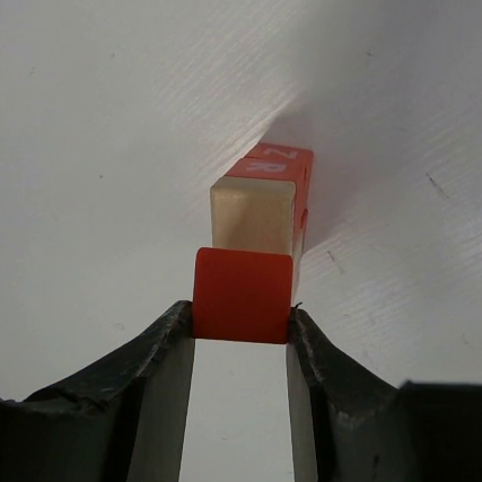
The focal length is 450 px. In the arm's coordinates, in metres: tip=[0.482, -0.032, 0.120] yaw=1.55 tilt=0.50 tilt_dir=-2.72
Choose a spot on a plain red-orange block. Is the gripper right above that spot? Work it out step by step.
Plain red-orange block: pixel (242, 287)
Spot straight below the gripper: (240, 315)
Gap right in the picture ≈ 0.003 m
Gap up in the picture ≈ 0.015 m
Picture right, in the arm's axes = (cos(yaw), sin(yaw)) = (cos(1.55), sin(1.55)) = (0.021, 1.000)
Picture up, in the arm's axes = (-sin(yaw), cos(yaw)) = (-1.000, 0.021)
Move = gap right · picture right + gap up · picture up = 0.003 · (0.021, 1.000) + 0.015 · (-1.000, 0.021) = (-0.015, 0.003) m
Goal = tip + move = (0.482, -0.032) + (-0.015, 0.003) = (0.467, -0.029) m
Distance to move = √((-0.015)² + 0.003²) = 0.015 m
Lined up (within 0.02 m)? 0.015 < 0.02, so yes
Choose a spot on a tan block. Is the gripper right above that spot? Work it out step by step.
Tan block: pixel (252, 210)
Spot straight below the gripper: (240, 315)
Gap right in the picture ≈ -0.003 m
Gap up in the picture ≈ 0.029 m
Picture right, in the arm's axes = (cos(yaw), sin(yaw)) = (cos(1.55), sin(1.55)) = (0.021, 1.000)
Picture up, in the arm's axes = (-sin(yaw), cos(yaw)) = (-1.000, 0.021)
Move = gap right · picture right + gap up · picture up = -0.003 · (0.021, 1.000) + 0.029 · (-1.000, 0.021) = (-0.029, -0.002) m
Goal = tip + move = (0.482, -0.032) + (-0.029, -0.002) = (0.453, -0.034) m
Distance to move = √((-0.029)² + (-0.002)²) = 0.029 m
Lined up (within 0.02 m)? 0.029 ≥ 0.02, so no
